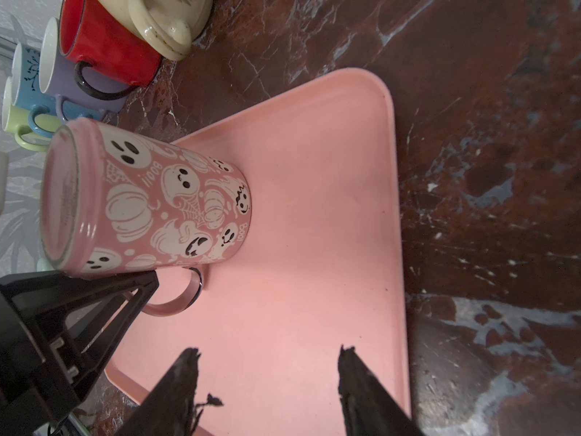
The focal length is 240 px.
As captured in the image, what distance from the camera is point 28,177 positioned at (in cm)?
55.0

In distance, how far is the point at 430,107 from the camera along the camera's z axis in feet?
0.475

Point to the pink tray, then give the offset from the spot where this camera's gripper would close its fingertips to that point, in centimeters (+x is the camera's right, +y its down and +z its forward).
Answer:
(305,180), offset (1.9, -7.6, 8.4)

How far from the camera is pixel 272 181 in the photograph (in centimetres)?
19.3

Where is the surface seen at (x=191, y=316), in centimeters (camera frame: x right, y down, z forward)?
(-10.1, 9.3, 23.7)

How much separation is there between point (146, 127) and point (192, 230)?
0.231 m

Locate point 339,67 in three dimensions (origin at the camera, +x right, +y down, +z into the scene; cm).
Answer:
(3.2, -9.7, 17.4)

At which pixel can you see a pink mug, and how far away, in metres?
[167,204], 0.139 metres

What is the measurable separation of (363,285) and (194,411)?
0.677ft

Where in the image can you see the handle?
(176, 304)

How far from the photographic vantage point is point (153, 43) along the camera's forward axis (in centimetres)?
19.0

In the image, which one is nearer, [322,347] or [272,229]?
[322,347]

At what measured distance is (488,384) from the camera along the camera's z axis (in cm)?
12.6

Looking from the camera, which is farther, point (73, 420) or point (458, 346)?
point (73, 420)

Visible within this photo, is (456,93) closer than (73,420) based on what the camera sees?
Yes

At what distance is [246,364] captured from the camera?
198mm

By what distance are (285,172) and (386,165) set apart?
0.233 feet

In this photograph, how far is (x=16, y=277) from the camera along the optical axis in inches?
5.00

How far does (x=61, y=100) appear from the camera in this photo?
292mm

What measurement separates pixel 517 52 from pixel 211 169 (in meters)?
0.176
